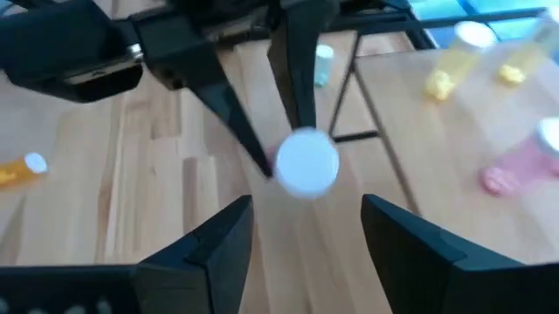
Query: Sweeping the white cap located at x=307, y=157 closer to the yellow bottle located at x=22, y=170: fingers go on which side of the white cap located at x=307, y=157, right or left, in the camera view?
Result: right
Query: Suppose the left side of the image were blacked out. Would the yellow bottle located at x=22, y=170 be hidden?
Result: yes
